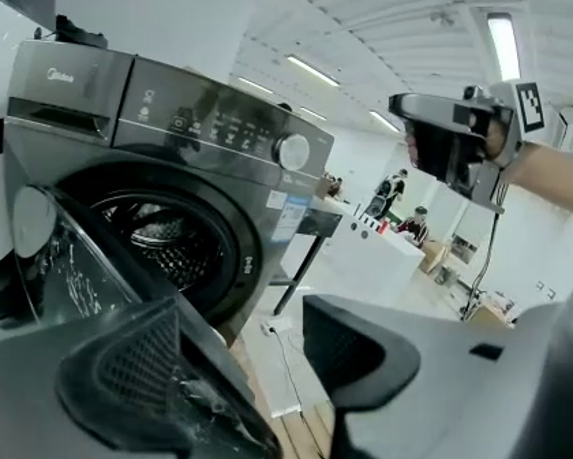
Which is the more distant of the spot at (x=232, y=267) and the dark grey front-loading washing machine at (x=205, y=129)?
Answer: The spot at (x=232, y=267).
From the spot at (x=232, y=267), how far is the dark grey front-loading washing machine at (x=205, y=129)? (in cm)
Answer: 29.7 cm.
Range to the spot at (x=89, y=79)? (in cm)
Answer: 15.0 cm.
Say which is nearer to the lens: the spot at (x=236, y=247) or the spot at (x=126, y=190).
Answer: The spot at (x=126, y=190).
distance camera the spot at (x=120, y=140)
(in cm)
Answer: 21.4 cm.
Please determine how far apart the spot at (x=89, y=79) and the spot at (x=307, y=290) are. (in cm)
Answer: 207.9 cm.
